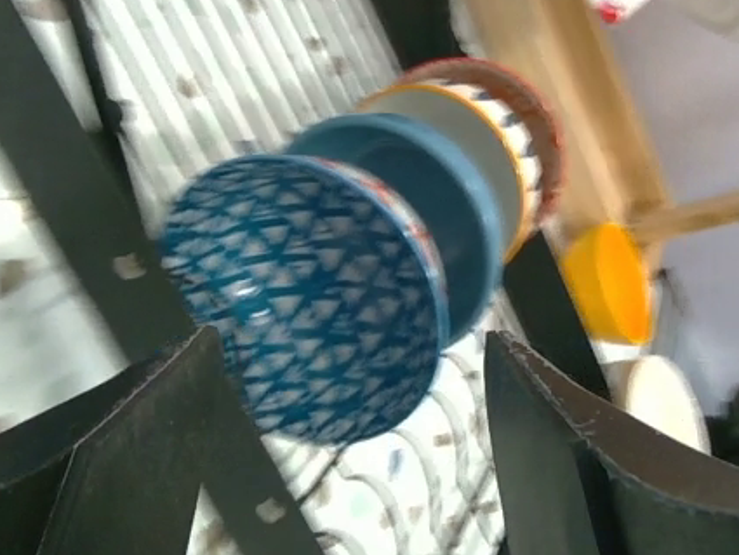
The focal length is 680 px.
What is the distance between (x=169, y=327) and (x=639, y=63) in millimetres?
738

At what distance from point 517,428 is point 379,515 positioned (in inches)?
10.75

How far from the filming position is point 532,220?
0.352 meters

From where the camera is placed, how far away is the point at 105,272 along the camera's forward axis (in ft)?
0.743

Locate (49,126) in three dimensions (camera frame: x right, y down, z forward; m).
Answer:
(-0.101, -0.048, 0.213)

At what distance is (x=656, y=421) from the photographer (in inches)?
19.98

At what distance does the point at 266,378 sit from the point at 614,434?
0.200m

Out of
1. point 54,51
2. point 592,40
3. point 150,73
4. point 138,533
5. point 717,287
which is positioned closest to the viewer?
point 138,533

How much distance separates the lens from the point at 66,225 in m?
0.228

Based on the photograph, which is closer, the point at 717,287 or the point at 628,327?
the point at 628,327

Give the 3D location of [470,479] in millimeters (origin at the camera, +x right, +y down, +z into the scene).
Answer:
(65, 128, 439)

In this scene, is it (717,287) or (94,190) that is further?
(717,287)

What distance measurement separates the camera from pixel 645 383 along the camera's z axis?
0.504m

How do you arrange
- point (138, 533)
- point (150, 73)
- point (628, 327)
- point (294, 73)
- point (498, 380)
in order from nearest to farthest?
1. point (138, 533)
2. point (498, 380)
3. point (150, 73)
4. point (294, 73)
5. point (628, 327)

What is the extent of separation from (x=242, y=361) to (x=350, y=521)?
121 mm

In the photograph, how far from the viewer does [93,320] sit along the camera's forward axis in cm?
26.4

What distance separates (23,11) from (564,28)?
0.694m

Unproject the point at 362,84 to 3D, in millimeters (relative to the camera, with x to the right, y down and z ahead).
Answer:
(-5, -128, 442)

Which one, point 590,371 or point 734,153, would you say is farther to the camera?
point 734,153

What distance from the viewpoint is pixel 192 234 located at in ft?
0.863

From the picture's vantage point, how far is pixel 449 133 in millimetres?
328

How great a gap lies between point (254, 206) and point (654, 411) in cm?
38.2

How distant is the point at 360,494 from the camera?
0.359 meters
